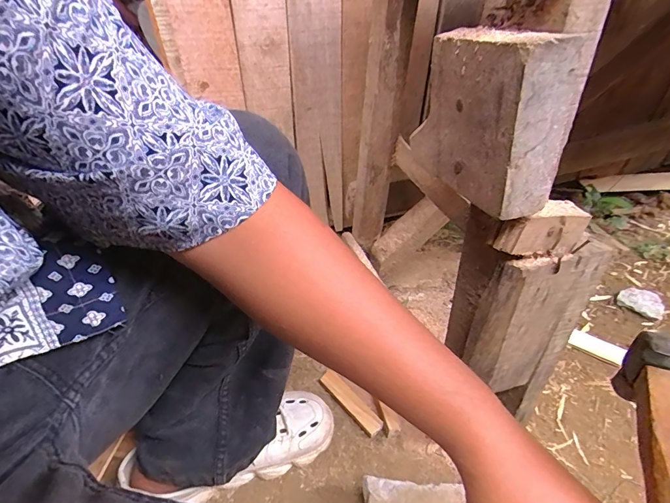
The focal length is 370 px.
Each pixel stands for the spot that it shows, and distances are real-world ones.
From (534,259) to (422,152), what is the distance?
150mm

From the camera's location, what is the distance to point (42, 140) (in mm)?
188

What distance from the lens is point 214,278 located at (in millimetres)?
259

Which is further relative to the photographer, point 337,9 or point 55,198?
point 337,9

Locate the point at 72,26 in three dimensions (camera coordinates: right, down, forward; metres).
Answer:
(-0.122, -0.104, 0.172)

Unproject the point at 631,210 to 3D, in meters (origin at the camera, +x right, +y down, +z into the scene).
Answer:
(0.837, -0.115, 1.053)

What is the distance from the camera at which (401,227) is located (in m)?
0.719

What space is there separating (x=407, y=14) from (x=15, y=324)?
497mm

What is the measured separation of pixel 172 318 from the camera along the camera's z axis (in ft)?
1.092

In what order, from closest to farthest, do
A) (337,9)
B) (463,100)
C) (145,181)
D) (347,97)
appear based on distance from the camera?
1. (145,181)
2. (463,100)
3. (337,9)
4. (347,97)

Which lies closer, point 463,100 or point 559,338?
point 463,100

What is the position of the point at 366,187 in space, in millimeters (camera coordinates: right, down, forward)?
(56, -113, 663)

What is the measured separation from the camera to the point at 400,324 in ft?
0.817

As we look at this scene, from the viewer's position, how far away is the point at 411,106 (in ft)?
2.631

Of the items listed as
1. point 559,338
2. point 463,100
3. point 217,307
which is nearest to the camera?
point 463,100

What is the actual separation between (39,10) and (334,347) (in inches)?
8.93

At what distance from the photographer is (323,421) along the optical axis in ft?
1.770

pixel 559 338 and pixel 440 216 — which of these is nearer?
pixel 559 338

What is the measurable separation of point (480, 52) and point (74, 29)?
0.790ft

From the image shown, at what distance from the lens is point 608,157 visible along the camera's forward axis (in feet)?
3.455

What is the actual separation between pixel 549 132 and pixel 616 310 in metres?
0.701

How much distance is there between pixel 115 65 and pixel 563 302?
41.9 centimetres

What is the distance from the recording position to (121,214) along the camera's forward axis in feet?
0.719
